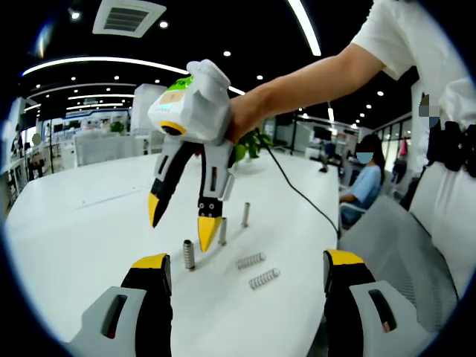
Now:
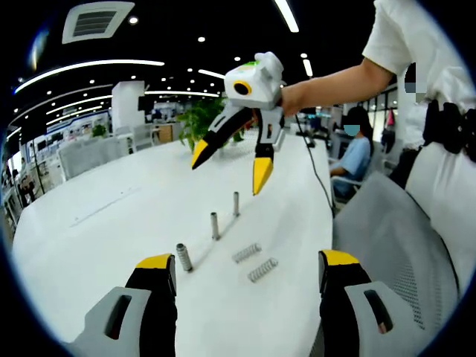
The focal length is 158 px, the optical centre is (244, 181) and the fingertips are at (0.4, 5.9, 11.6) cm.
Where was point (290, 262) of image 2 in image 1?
[292, 274]
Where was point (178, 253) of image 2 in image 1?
[184, 249]
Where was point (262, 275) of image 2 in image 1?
[263, 284]
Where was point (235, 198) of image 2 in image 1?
[245, 209]
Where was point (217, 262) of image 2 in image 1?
[220, 266]
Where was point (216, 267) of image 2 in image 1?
[218, 270]
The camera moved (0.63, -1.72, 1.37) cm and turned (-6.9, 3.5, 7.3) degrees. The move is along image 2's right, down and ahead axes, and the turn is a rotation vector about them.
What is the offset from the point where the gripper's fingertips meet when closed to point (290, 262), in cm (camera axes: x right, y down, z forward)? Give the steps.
In image 1: (292, 274)
Lens distortion: too large to triangulate
Depth ≈ 23.3 cm
Right of the camera ≈ 7.7 cm
Down from the camera ≈ 13.7 cm
From the fingertips = (right, down, depth) − fingertips = (7.7, 13.7, 23.3) − (0.4, 5.9, 11.6) = (7.3, 7.8, 11.7) cm
Between the fingers? no
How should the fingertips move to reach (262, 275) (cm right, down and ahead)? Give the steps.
In image 1: (263, 284)
Lens distortion: too large to triangulate
Depth ≈ 21.1 cm
Right of the camera ≈ 2.8 cm
Down from the camera ≈ 14.5 cm
From the fingertips = (right, down, depth) − fingertips = (2.8, 14.5, 21.1) − (0.4, 5.9, 11.6) = (2.4, 8.6, 9.5) cm
Between the fingers? no
